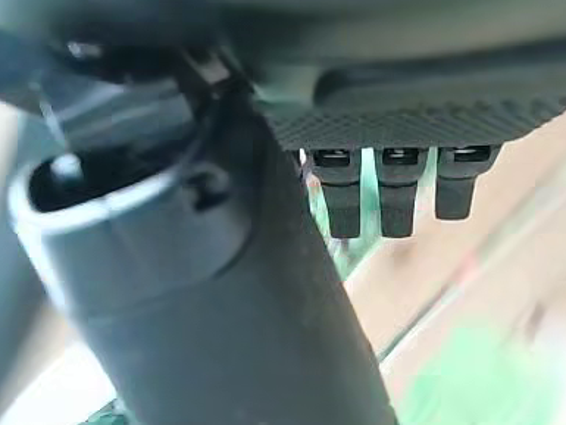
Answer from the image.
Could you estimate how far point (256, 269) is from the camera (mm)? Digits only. 63
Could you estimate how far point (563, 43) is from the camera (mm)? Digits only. 51
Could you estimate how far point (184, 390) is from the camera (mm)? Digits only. 65
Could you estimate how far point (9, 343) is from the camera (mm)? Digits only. 183
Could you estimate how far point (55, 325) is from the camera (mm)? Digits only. 182
